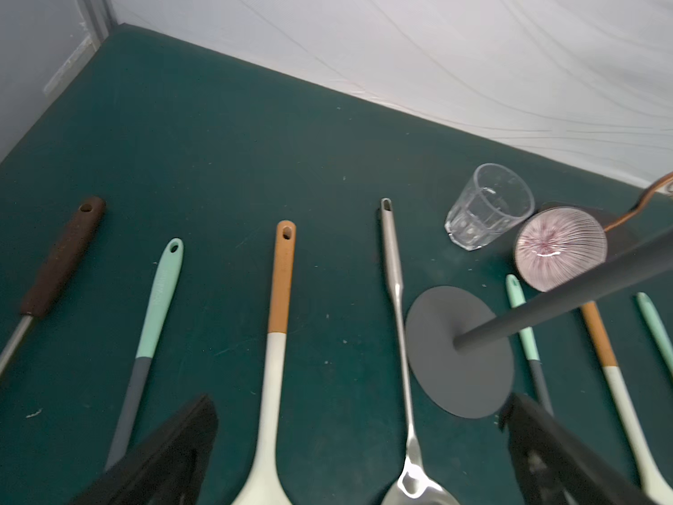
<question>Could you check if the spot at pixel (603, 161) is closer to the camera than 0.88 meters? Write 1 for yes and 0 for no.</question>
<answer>1</answer>
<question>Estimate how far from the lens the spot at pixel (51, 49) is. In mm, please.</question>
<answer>415 millimeters</answer>
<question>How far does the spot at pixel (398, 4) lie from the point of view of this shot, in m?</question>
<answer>0.403 meters</answer>
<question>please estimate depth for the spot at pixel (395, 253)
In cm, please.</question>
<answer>36.5 centimeters</answer>
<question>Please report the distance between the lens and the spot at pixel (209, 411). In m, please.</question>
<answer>0.099 meters</answer>
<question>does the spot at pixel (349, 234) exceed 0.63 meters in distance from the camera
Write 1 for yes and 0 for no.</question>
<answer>0</answer>
